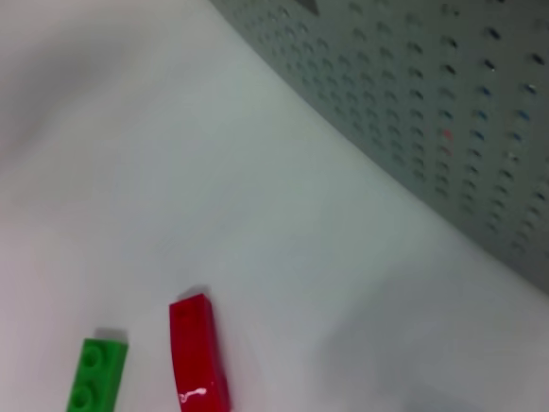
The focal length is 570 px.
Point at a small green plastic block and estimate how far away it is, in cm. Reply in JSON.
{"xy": [95, 387], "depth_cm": 22.9}
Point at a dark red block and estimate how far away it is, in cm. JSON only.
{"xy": [202, 388], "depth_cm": 21.7}
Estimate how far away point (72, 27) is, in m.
0.33
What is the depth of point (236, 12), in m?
0.26
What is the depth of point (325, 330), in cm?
22.8
